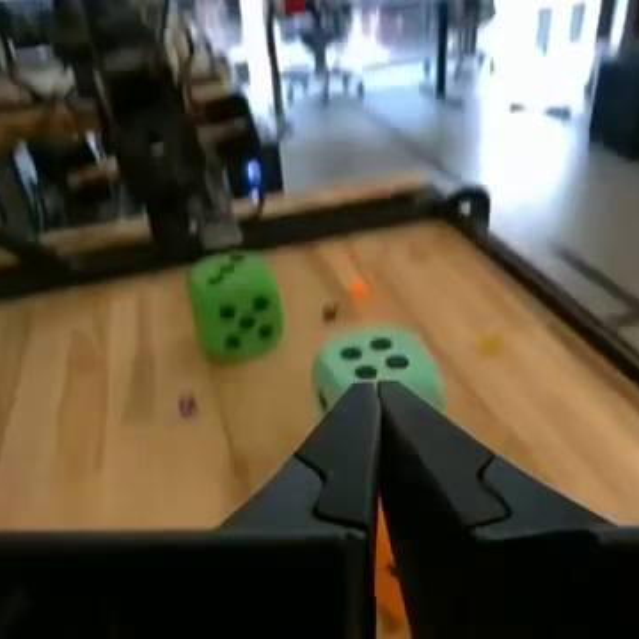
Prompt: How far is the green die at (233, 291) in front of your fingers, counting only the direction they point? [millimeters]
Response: Approx. 408 mm.

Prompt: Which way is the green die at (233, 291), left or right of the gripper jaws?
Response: Left.

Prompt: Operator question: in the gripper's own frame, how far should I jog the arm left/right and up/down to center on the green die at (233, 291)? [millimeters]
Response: Left: 100 mm and down: 109 mm.

